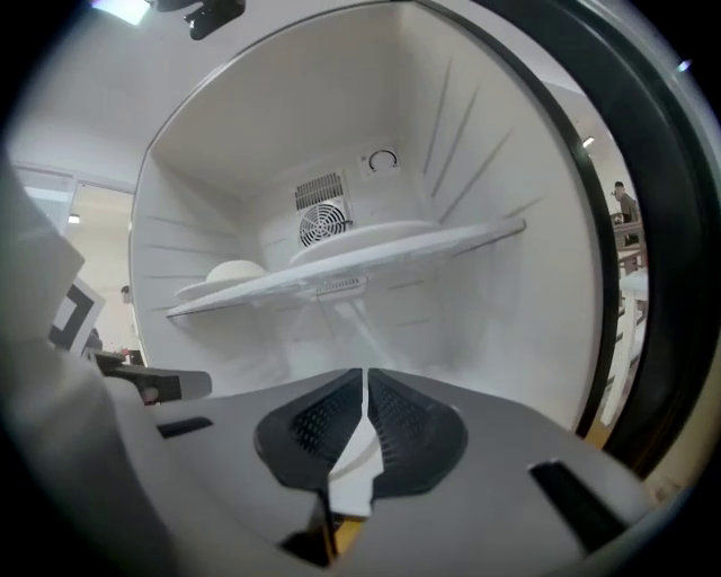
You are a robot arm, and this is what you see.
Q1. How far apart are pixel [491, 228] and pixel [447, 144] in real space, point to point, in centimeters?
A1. Close to 10.4 cm.

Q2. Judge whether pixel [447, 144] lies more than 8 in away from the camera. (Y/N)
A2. N

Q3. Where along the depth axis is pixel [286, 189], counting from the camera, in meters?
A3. It's about 0.284 m away.

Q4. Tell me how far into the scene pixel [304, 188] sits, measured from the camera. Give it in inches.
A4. 10.9 in, roughly.

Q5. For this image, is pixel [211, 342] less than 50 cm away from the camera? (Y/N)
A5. Y

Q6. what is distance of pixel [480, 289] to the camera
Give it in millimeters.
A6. The depth is 147 mm.

